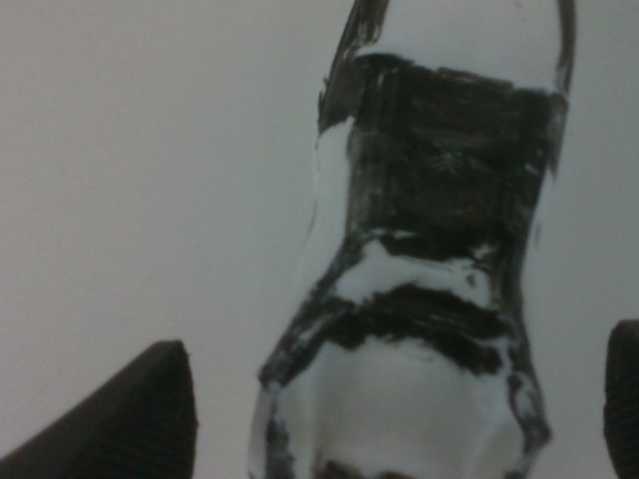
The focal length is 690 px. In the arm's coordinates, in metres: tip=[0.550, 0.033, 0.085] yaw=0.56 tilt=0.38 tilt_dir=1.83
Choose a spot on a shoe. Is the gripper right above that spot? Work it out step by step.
Shoe: pixel (431, 219)
Going straight down, the gripper lands at: (408, 384)
Error right in the image ≈ 0.006 m
Error up in the image ≈ 0.028 m
Image right, in the arm's axes = (cos(yaw), sin(yaw)) = (cos(0.56), sin(0.56)) = (0.847, 0.531)
Image up, in the arm's axes = (-sin(yaw), cos(yaw)) = (-0.531, 0.847)
Move = error right × image right + error up × image up = 0.006 × (0.847, 0.531) + 0.028 × (-0.531, 0.847) = (-0.010, 0.027) m
Goal = tip + move = (0.550, 0.033) + (-0.010, 0.027) = (0.540, 0.060) m
Length of the move = √((-0.010)² + 0.027²) = 0.029 m
Lined up (within 0.02 m)? 0.029 ≥ 0.02, so no
